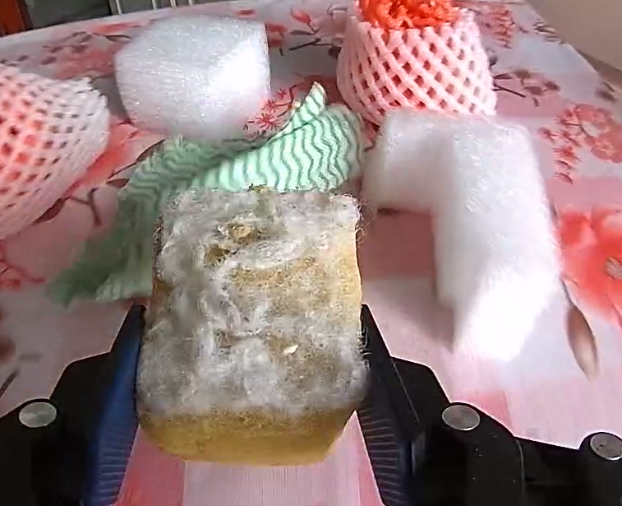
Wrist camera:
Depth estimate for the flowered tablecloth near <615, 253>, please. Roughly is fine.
About 219 mm.

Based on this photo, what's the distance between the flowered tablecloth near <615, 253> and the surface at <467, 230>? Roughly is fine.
About 107 mm.

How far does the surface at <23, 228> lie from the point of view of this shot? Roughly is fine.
About 224 mm.

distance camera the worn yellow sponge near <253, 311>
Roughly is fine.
About 105 mm.

